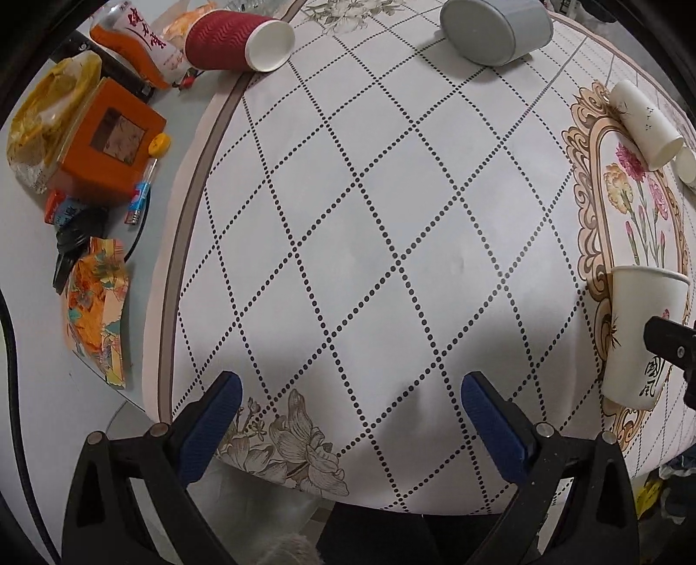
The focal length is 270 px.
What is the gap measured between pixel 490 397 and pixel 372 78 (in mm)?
248

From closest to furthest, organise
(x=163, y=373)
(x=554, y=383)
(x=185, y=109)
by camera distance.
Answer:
(x=554, y=383), (x=163, y=373), (x=185, y=109)

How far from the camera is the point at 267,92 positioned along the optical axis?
0.194 meters

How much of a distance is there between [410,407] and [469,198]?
0.465 ft

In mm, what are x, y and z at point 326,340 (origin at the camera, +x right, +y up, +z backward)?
(-15, -29, -167)

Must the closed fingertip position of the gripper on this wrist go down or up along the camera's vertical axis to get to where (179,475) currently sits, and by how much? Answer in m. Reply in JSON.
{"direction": "down", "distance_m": 0.017}

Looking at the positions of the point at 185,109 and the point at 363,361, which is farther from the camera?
the point at 185,109

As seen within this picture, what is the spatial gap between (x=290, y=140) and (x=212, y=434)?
20.4 centimetres

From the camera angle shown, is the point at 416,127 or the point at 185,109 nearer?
the point at 416,127

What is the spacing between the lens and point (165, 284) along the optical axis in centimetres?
19.6

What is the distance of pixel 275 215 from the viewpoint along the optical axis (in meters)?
0.180

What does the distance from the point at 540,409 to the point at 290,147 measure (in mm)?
269

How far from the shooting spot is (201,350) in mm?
184

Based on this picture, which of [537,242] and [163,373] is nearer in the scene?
[537,242]

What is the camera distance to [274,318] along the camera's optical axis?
174 mm

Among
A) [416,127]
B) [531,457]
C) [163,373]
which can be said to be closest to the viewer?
[531,457]

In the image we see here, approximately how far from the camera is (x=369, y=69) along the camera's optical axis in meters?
0.178

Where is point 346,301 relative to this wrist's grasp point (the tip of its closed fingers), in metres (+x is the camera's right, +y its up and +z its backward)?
(-0.002, 0.030, -0.036)

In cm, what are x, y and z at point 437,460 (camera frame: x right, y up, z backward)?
(5.9, -11.2, -14.8)

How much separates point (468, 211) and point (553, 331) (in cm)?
10.1

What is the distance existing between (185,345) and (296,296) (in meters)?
0.110

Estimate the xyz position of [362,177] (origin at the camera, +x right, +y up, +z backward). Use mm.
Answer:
(8, 80, -171)

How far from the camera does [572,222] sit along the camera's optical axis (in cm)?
14.1

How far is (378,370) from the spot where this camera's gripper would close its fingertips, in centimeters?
3.7

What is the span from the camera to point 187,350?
0.186m

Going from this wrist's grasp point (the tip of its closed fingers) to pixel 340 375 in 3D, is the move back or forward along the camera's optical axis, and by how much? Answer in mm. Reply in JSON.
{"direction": "forward", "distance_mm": 33}

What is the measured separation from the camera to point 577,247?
0.458 ft
